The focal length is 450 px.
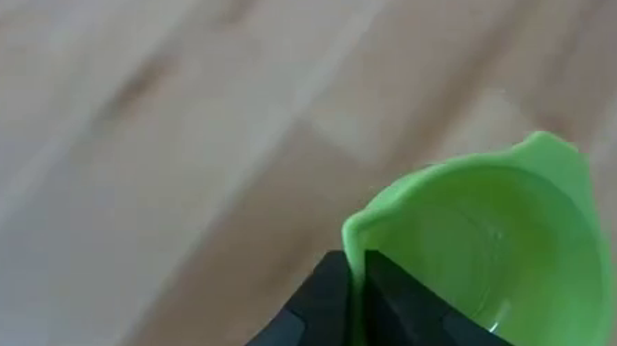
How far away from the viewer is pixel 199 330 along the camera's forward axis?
0.123 m

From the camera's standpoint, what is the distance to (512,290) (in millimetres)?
119

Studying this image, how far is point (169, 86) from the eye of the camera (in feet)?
0.421

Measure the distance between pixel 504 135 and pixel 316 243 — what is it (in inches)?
2.92

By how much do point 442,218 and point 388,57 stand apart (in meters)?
0.057

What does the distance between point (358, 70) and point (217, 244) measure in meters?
0.068

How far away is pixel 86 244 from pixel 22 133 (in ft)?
0.111

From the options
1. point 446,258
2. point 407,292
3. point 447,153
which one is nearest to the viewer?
point 407,292

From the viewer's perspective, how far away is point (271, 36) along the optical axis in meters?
0.136

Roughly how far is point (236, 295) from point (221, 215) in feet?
0.076

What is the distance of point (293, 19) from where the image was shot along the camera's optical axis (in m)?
0.138

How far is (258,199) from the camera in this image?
130mm

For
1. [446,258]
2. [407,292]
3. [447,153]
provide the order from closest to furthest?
[407,292] < [446,258] < [447,153]

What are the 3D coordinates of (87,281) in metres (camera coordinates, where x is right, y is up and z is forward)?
(-0.059, -0.029, 0.118)

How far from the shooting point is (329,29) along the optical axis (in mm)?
140

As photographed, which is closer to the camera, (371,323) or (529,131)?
(371,323)

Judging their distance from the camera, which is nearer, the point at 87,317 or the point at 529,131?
the point at 87,317

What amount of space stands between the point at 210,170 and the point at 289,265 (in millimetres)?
36

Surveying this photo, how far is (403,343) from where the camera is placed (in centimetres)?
6.7

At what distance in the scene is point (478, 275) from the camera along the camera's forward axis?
0.389 ft

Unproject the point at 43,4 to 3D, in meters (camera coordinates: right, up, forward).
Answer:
(-0.072, 0.045, 0.124)

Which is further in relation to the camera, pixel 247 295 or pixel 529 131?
pixel 529 131

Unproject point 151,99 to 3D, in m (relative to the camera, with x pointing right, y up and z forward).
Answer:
(-0.044, 0.020, 0.127)
